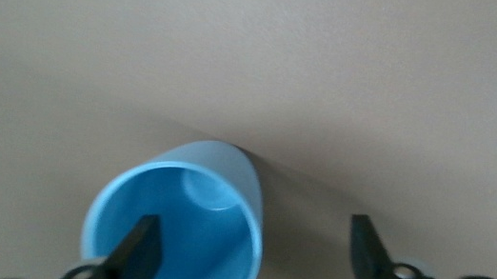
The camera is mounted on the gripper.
lateral offset of the blue cup @ [201, 185] from the gripper fingers? About 0.043 m left, I think.
Is the gripper going to be short of the blue cup @ [201, 185] even after moving 0.04 m in the direction it points? Reply YES or NO. YES
